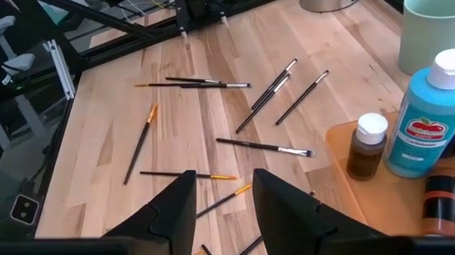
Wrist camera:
What tool-frame translation puts the tip on the cap located at column 447, row 72?
[1] right: 18.3 centimeters; down: 2.5 centimeters; forward: 12.3 centimeters
[2] right: 18.3 centimeters; up: 2.5 centimeters; forward: 12.3 centimeters
[3] left: 18.3 centimeters; up: 2.5 centimeters; forward: 12.3 centimeters
[4] left: 18.3 centimeters; down: 2.5 centimeters; forward: 12.3 centimeters
Answer: [2] right: 18.3 centimeters; up: 2.5 centimeters; forward: 12.3 centimeters
What is the current distance between the fingertips and the teal bottle located at column 430, row 118?
[1] 5.6 centimeters
[2] 23.6 centimeters
[3] 11.5 centimeters
Answer: [2] 23.6 centimeters
